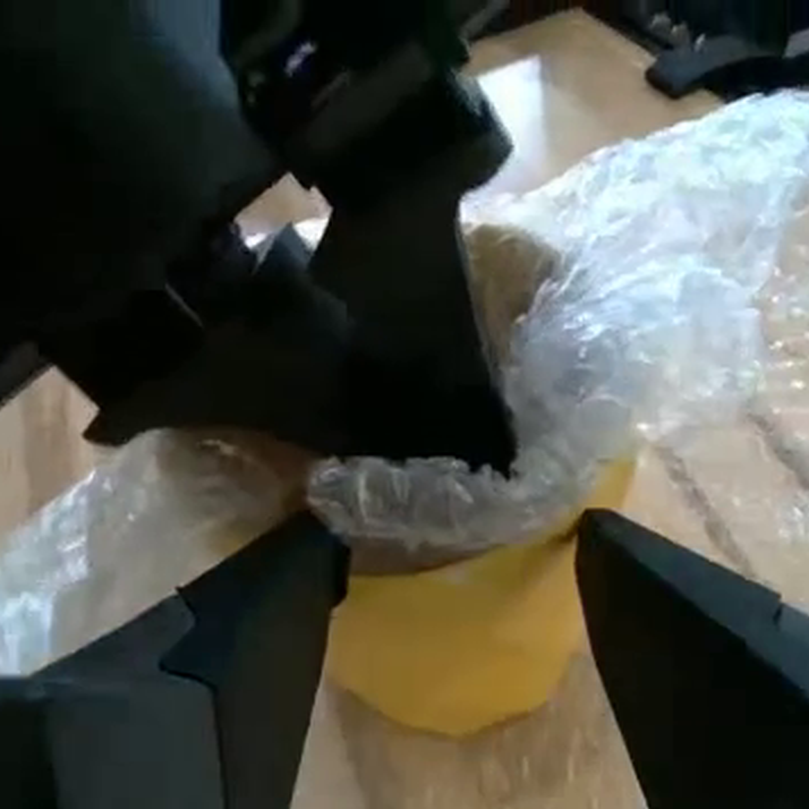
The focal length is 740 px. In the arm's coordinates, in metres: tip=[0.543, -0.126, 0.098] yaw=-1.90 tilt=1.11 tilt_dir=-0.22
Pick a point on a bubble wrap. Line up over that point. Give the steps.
Bubble wrap: at (418, 490)
Spot straight below the gripper: (457, 543)
Offset right in the image ≈ -0.004 m
Offset up in the image ≈ 0.002 m
Image right, in the arm's axes = (cos(yaw), sin(yaw)) = (cos(-1.90), sin(-1.90)) = (-0.323, -0.946)
Image up, in the arm's axes = (-sin(yaw), cos(yaw)) = (0.946, -0.323)
Move = offset right × image right + offset up × image up = -0.004 × (-0.323, -0.946) + 0.002 × (0.946, -0.323) = (0.003, 0.003) m
New position = tip + move = (0.543, -0.126) + (0.003, 0.003) = (0.546, -0.123) m
Length of the move = √(0.003² + 0.003²) = 0.004 m
Already lined up (within 0.02 m)? 0.004 < 0.02, so yes
